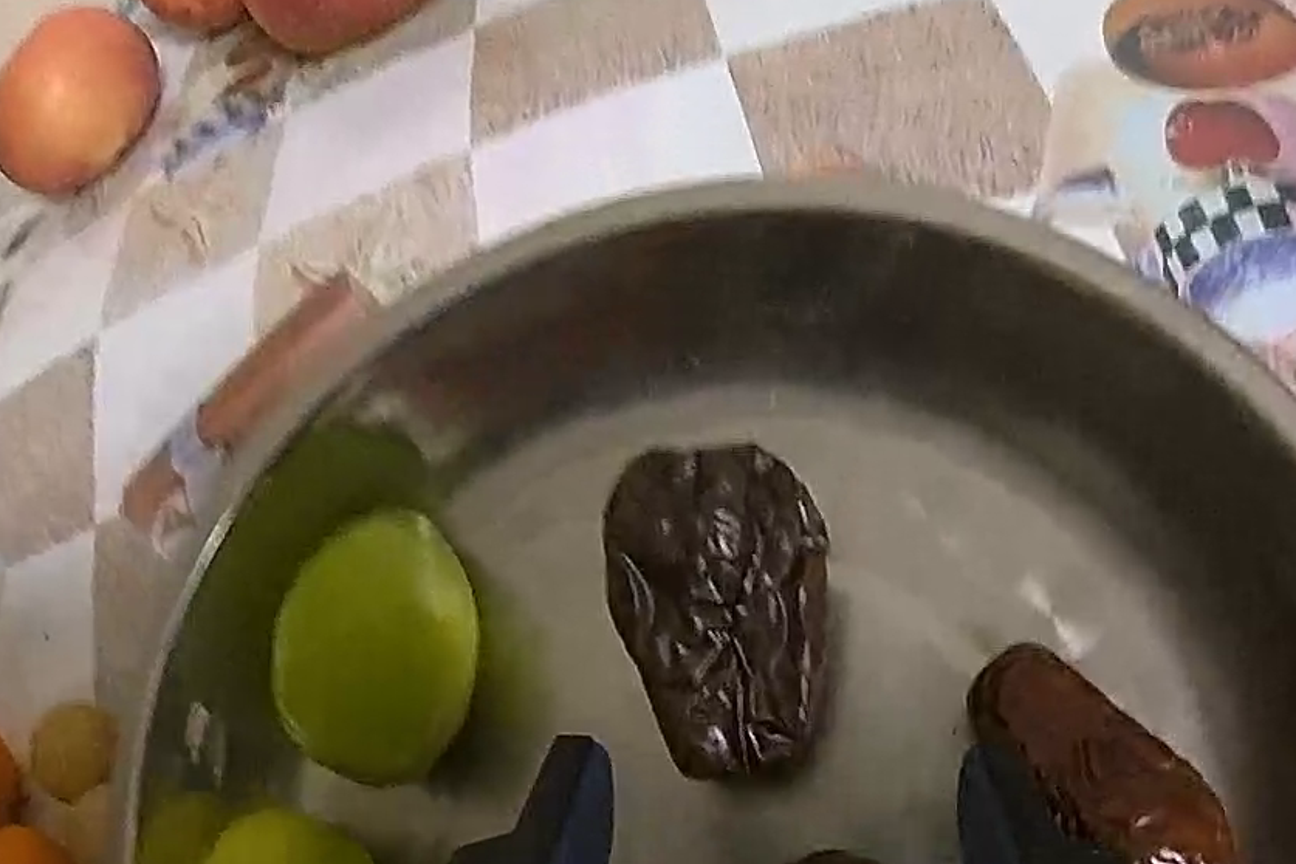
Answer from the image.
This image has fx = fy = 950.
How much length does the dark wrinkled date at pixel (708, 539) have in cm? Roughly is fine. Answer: Taking its longest dimension, the dark wrinkled date at pixel (708, 539) measures about 5 centimetres.
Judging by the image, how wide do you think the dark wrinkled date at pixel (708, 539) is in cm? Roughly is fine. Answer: The width across the dark wrinkled date at pixel (708, 539) works out to 3 centimetres.
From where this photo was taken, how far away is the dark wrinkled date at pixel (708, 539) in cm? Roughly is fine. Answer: The dark wrinkled date at pixel (708, 539) has a depth from the camera of 14 centimetres.
